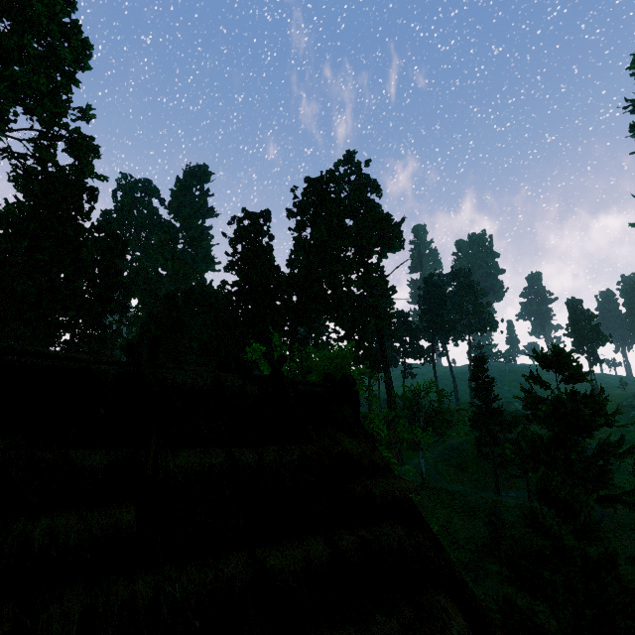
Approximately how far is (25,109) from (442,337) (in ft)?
253

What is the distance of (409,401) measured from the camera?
31750mm

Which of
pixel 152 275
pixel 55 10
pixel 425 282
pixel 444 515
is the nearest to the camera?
pixel 444 515

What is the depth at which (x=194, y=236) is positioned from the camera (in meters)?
73.6

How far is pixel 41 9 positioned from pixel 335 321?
44.3m

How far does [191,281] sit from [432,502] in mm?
61468

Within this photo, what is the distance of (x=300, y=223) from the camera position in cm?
4247

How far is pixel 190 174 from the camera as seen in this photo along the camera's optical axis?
3145 inches

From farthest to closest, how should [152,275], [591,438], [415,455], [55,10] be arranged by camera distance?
[152,275]
[415,455]
[55,10]
[591,438]

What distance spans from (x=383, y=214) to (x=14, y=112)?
41006 mm

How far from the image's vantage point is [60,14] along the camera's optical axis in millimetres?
31281

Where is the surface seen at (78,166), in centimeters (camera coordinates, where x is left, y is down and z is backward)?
(2372, -1504, -3156)

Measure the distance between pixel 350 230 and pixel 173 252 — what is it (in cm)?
4052

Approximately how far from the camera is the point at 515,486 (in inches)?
1580

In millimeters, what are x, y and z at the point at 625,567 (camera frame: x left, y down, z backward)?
(-19907, 16124, -20516)

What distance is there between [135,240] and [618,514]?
8625cm

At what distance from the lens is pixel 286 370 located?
1147 centimetres

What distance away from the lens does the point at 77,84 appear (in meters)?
36.2

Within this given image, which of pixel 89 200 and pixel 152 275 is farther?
pixel 152 275

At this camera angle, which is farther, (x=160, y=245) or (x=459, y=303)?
(x=459, y=303)

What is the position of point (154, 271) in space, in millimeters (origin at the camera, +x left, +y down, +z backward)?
(36627, -10354, -71250)

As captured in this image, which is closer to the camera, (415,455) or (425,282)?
(415,455)

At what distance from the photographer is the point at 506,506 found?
92.7 feet
